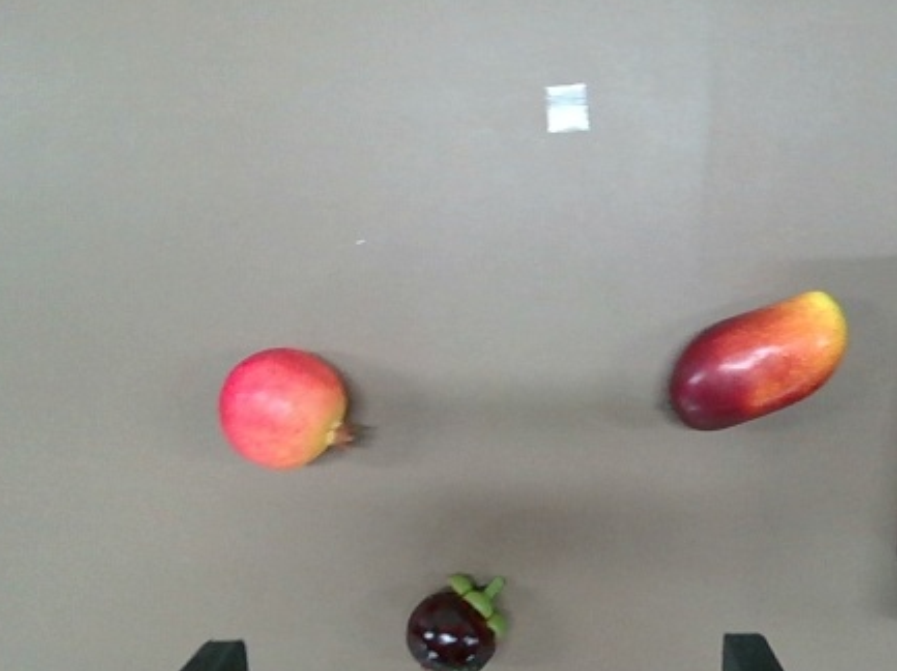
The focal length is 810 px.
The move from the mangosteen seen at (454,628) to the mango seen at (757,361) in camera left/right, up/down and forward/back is 7 inches to the right, 7 inches up and 2 inches back.
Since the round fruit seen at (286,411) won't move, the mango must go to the left in the image to meet it.
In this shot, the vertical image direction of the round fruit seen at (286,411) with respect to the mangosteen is up.
